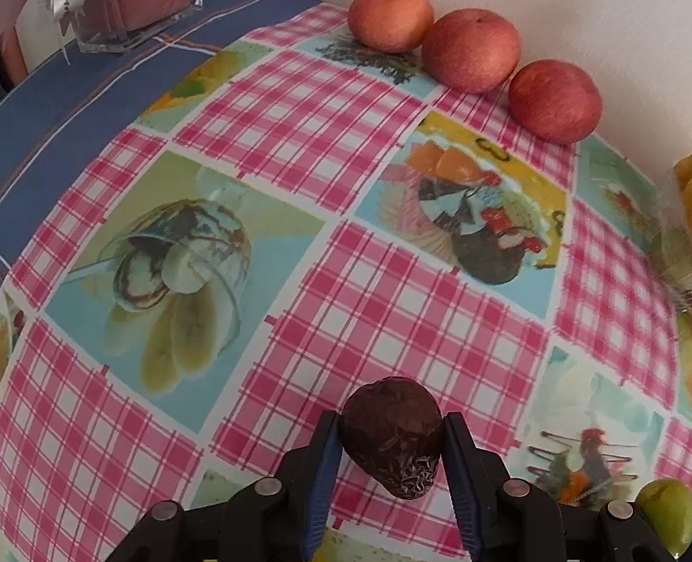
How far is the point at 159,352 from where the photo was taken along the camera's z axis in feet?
0.443

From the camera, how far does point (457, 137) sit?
208 millimetres

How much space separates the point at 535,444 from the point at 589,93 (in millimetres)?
246

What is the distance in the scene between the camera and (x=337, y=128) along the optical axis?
7.65 inches

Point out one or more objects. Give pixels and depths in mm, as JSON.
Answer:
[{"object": "bench", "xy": [393, 291], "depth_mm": 158}]

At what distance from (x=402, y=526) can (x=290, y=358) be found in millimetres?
85

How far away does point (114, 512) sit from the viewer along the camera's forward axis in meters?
0.102

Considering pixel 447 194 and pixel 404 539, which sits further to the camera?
pixel 447 194

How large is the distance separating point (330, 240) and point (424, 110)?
12.3 cm

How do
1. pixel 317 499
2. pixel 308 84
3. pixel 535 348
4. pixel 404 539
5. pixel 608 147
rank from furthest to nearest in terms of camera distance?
1. pixel 608 147
2. pixel 308 84
3. pixel 535 348
4. pixel 404 539
5. pixel 317 499

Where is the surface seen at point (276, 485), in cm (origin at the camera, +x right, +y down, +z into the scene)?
(-1.7, 4.5, 6.9)

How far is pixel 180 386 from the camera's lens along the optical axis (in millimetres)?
131

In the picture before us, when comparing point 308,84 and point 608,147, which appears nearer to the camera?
point 308,84

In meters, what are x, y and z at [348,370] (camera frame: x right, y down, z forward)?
(0.001, 0.037, 0.142)

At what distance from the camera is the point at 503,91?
0.251 m

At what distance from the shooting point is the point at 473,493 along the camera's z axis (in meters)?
0.063

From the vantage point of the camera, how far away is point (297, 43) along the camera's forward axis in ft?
0.779

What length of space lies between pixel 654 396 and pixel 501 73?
0.813ft
